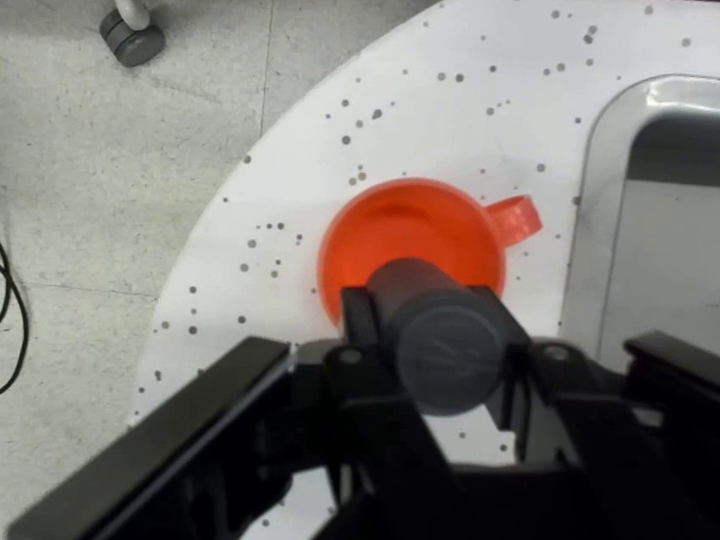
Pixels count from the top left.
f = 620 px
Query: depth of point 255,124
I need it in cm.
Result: 78.3 centimeters.
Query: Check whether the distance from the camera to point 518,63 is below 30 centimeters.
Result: Yes.
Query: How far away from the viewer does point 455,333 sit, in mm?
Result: 136 millimeters.
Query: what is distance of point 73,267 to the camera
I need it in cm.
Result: 79.9 centimeters.
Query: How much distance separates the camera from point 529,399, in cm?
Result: 12.6 centimeters.
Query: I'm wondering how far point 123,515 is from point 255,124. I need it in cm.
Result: 74.6 centimeters.
